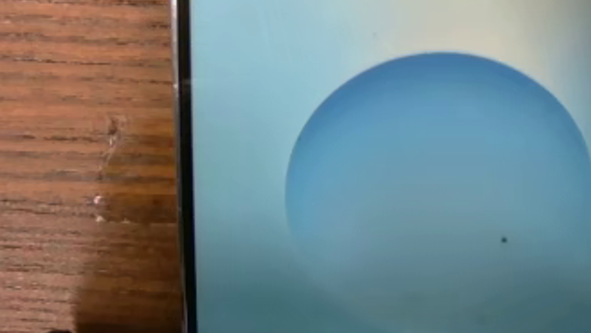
<question>Pixel (33, 15): more than 39 millimeters from the lens or not?</question>
<answer>yes</answer>
<question>Pixel (442, 69) is less than 40 millimeters from camera, true?</question>
<answer>no</answer>
<question>How far does pixel (390, 146) sit from pixel (415, 323)? A rough figure will do. Tell me briefly.</question>
<answer>Around 29 millimeters.</answer>
<question>Would you say pixel (390, 146) sits under 40 millimeters away from the camera?</question>
<answer>no</answer>
<question>Roughly how far is pixel (33, 15) from pixel (442, 69) in the actual scene? A rough figure will do. Tell me briefly.</question>
<answer>I'd say 57 millimeters.</answer>
<question>depth of pixel (415, 323)
A rough figure will do. Tell me briefly.</question>
<answer>I'd say 88 millimeters.</answer>
<question>Estimate how far from the lens pixel (195, 267) is. A rough figure will do. Tell me briefly.</question>
<answer>About 90 millimeters.</answer>
